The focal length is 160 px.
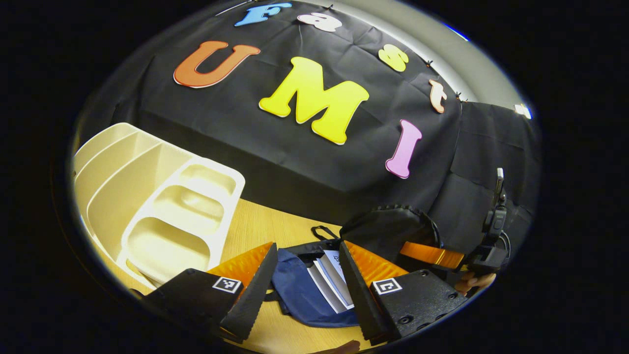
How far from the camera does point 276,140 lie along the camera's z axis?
494mm

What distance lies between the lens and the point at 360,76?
48.4cm

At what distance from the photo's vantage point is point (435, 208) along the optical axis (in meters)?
0.607

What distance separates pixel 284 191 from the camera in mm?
570

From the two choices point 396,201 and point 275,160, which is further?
point 396,201

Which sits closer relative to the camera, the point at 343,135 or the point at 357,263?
the point at 357,263

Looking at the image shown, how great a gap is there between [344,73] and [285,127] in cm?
34.0

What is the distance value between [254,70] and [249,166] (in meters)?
0.384

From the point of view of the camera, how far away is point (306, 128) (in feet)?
1.675

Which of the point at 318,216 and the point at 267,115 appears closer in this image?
the point at 267,115

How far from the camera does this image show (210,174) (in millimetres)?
206

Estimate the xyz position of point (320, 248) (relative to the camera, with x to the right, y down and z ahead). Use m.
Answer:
(0.021, 0.183, 0.347)

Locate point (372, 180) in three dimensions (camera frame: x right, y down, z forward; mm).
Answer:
(265, -1, 652)

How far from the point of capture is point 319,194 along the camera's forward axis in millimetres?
622

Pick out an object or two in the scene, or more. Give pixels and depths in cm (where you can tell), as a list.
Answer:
- blue schoolbag (300, 295)
- white bookshelf (162, 206)
- wooden table (265, 221): 45.7 cm

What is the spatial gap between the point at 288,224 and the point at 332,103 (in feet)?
1.661

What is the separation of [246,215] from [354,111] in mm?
560

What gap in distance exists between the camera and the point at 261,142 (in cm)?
48.0
